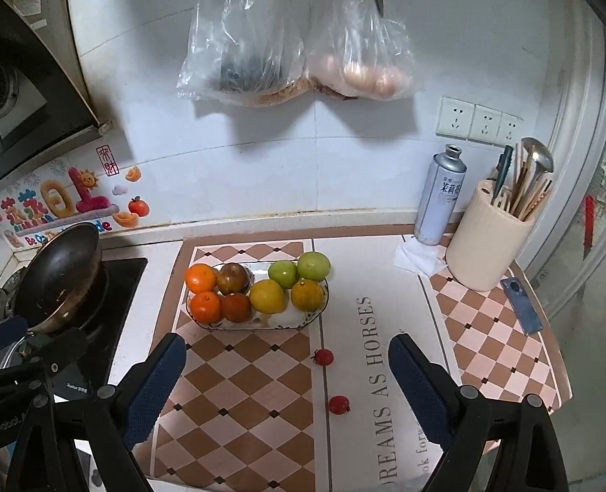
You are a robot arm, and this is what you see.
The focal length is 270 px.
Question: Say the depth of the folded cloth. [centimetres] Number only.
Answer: 57.1

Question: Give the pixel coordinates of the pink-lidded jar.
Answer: not in this picture

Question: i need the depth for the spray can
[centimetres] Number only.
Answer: 51.5

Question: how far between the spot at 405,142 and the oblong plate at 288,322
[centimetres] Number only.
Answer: 44.1

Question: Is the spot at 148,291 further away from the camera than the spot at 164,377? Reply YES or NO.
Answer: YES

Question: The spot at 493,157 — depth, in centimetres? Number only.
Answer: 51.7

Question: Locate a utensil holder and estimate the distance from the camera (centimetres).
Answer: 490,240, 42.2 centimeters

